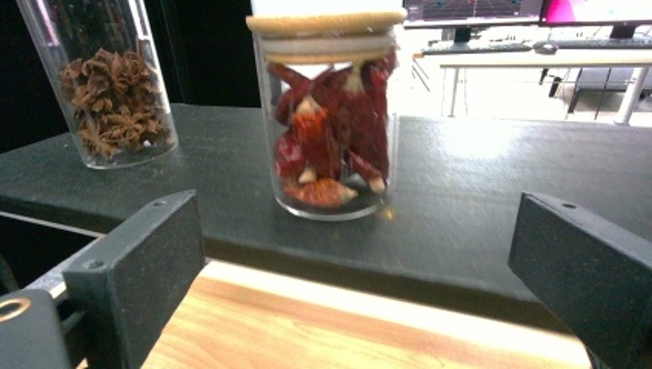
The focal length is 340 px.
If I'm looking through this camera, how far away is the surface at x=428, y=342?
29.8 cm
Between the surface at x=197, y=37 and the surface at x=442, y=292, which is nearer the lens?
The surface at x=442, y=292
camera to the surface at x=239, y=80 distance pls
148.5 cm
If you stretched a string from the surface at x=197, y=37 straight to the surface at x=345, y=102, how long would it be?
145.1 cm
Need depth of the surface at x=462, y=192 from the camera.
17.2 cm
